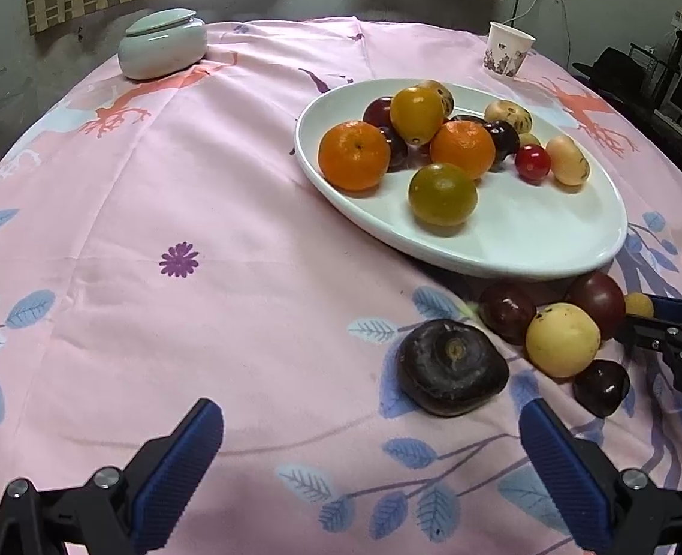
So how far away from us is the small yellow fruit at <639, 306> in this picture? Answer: About 169 millimetres
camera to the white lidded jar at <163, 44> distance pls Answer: About 382 millimetres
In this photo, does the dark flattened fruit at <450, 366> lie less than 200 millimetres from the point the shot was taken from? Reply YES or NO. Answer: YES
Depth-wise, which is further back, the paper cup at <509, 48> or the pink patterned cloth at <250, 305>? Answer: The paper cup
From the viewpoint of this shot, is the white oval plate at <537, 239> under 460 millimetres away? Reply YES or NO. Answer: YES
